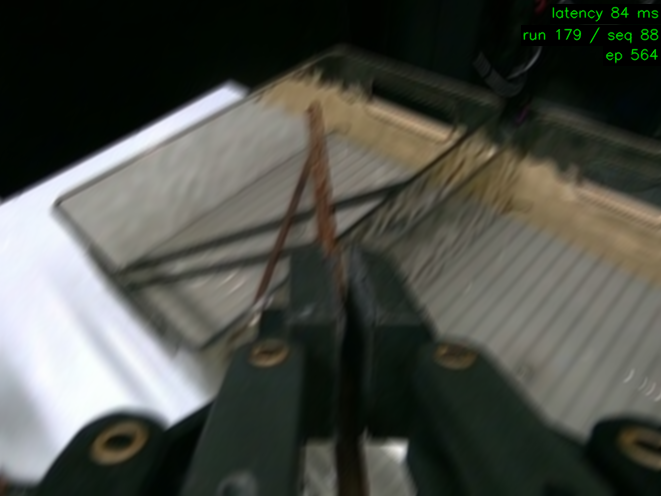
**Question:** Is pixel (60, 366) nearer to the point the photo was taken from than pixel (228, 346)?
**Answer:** no

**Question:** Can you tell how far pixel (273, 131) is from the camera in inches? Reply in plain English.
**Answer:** Roughly 14.7 inches.

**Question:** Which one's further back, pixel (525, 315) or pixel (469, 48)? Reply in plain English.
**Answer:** I'd go with pixel (469, 48).

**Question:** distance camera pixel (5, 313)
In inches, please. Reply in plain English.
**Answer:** Estimated at 11.7 inches.

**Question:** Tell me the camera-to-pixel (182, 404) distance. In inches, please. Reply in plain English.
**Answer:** The depth is 9.8 inches.

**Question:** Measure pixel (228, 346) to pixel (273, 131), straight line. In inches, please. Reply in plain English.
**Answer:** About 8.9 inches apart.

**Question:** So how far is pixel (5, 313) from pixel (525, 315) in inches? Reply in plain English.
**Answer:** Roughly 13.7 inches in a straight line.

